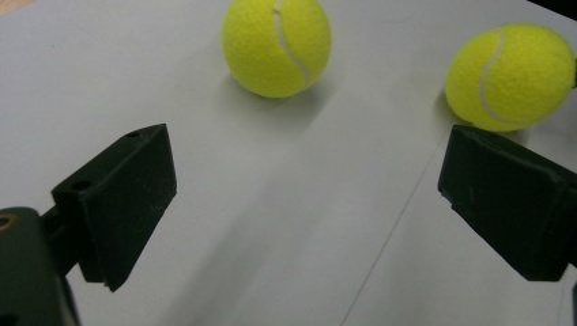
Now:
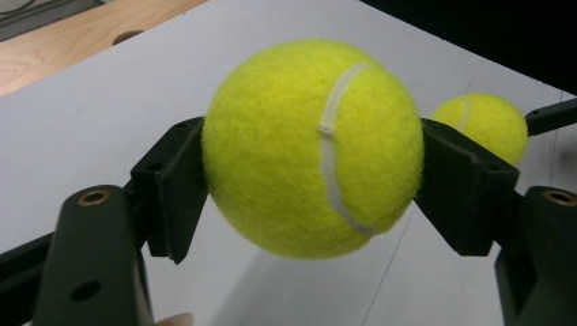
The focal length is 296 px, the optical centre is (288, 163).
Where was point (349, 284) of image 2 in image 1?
[351, 239]
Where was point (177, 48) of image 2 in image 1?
out of view
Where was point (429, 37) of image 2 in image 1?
out of view
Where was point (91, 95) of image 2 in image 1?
[69, 30]
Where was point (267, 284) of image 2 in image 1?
[258, 236]
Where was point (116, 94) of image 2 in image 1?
[97, 30]
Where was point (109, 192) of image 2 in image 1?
on the gripper
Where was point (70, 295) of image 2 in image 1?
on the gripper
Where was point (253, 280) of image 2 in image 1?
[243, 231]
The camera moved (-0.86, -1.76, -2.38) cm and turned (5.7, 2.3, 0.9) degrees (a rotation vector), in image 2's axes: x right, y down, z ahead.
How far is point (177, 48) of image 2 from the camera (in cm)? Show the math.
Same point in image 1: out of view, so can't triangulate
Depth ≈ 28.9 cm
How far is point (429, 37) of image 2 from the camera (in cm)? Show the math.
Same point in image 1: out of view, so can't triangulate
Depth ≈ 37.8 cm
